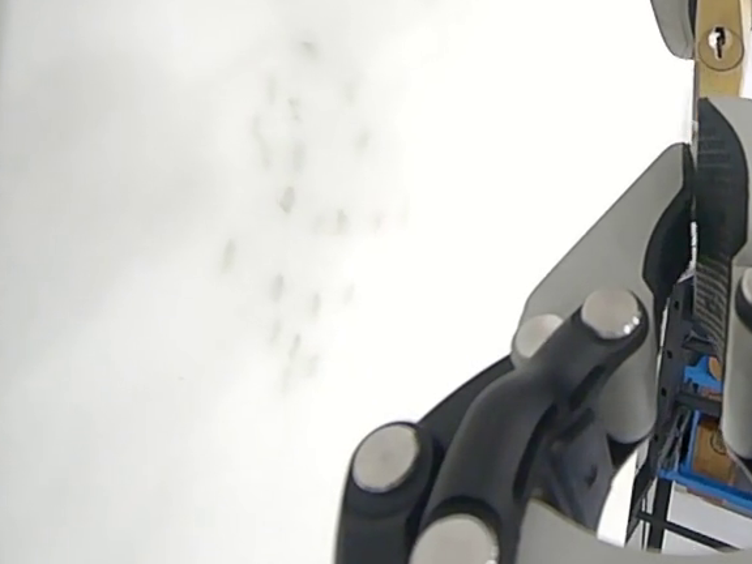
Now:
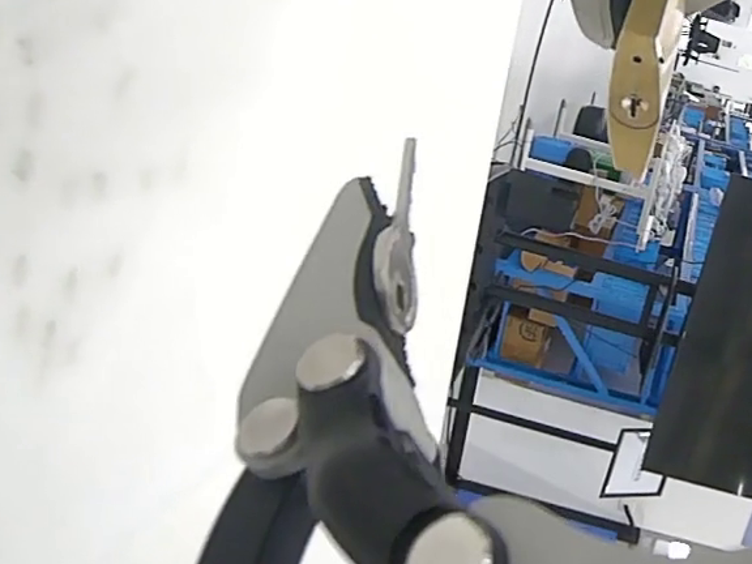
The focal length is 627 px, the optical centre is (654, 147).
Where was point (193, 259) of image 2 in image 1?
[407, 298]
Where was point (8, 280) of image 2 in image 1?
[269, 293]
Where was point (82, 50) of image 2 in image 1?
[334, 112]
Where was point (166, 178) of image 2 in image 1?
[389, 223]
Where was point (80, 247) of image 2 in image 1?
[323, 273]
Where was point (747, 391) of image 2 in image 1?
out of view
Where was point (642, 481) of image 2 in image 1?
out of view
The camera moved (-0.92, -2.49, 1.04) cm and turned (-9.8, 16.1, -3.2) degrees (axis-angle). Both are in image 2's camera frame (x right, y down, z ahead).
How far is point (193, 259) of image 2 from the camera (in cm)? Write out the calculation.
In image 1: (407, 298)
Lens distortion: too large to triangulate
Estimated depth ≈ 20.3 cm
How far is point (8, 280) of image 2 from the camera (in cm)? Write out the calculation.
In image 1: (269, 293)
Lens distortion: too large to triangulate
Estimated depth ≈ 14.2 cm
